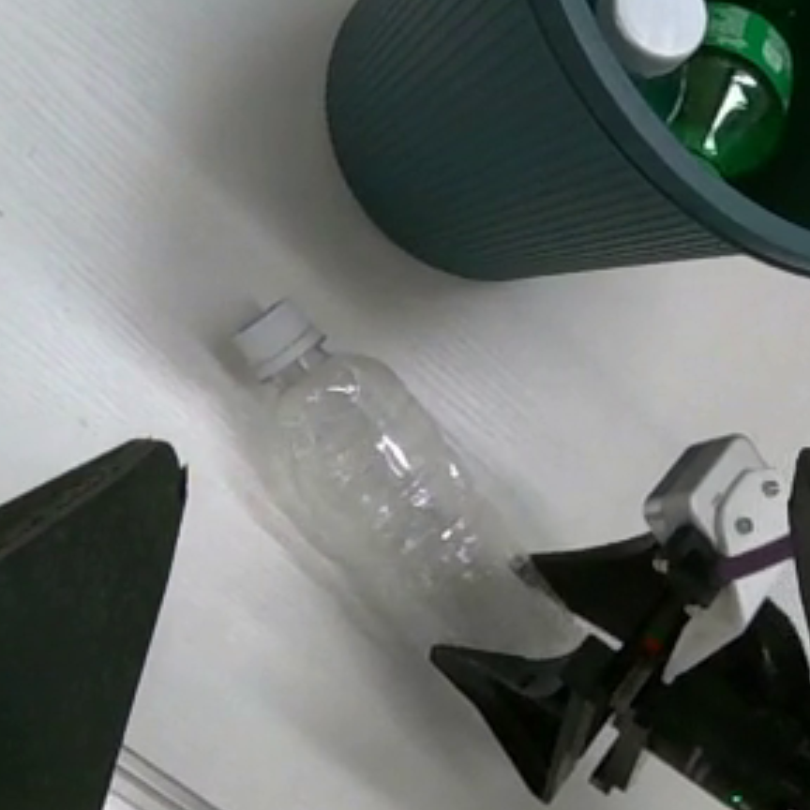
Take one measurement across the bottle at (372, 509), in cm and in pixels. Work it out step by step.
Actual size ≈ 7.6 cm
Opposite edges: (324, 549), (451, 447)
Size in the image = √((451 − 324)² + (549 − 447)²) = 163 px
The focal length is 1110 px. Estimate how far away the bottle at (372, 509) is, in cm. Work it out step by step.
Distance from the camera = focal length × actual size ÷ size in the image = 1110 × 7.6 ÷ 163 = 51.8 cm
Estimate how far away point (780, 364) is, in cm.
63.1
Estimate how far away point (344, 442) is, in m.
0.50
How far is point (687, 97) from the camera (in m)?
0.40
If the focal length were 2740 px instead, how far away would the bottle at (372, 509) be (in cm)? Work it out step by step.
Distance from the camera = focal length × actual size ÷ size in the image = 2740 × 7.6 ÷ 163 = 127.8 cm
